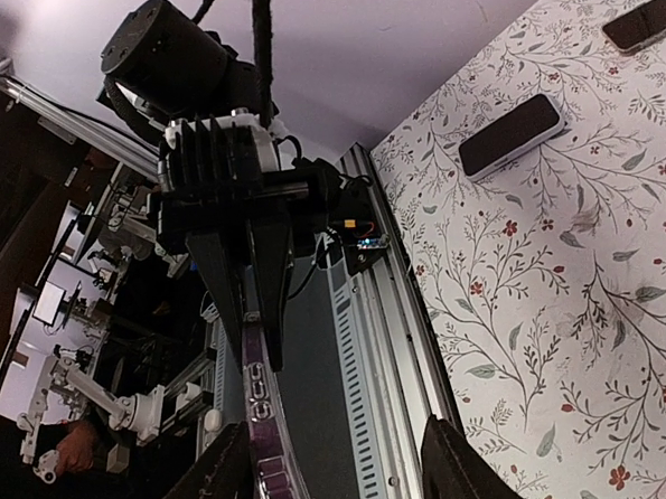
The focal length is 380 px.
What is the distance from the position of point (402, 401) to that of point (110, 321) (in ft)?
11.05

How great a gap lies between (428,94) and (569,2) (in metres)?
0.33

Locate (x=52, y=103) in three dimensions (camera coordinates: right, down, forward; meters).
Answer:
(-0.570, -0.295, 0.589)

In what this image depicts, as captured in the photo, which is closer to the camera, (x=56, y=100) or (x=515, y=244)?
(x=515, y=244)

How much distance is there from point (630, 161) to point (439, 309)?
269mm

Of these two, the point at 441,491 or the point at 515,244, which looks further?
the point at 515,244

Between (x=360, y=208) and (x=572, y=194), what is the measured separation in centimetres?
33.0

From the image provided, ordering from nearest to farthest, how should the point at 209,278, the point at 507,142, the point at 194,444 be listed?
the point at 209,278, the point at 507,142, the point at 194,444

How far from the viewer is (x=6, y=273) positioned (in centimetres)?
318.9

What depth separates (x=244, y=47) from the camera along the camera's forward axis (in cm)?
59.8

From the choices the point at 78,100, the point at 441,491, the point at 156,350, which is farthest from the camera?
the point at 156,350

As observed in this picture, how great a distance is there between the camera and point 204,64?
0.20 metres

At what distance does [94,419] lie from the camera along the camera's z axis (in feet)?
2.76

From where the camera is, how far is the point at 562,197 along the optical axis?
1.159 feet

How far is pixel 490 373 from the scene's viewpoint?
334mm

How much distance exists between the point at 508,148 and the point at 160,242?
40.4 cm

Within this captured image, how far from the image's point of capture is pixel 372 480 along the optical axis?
37.0 cm

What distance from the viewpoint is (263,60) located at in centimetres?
13.6

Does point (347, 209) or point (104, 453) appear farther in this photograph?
point (104, 453)

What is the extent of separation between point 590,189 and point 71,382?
1.12 metres

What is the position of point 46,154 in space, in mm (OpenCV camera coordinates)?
(-705, -231, 735)

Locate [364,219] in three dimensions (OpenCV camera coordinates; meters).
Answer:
(0.048, -0.046, 0.586)

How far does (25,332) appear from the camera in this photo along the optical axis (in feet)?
8.76
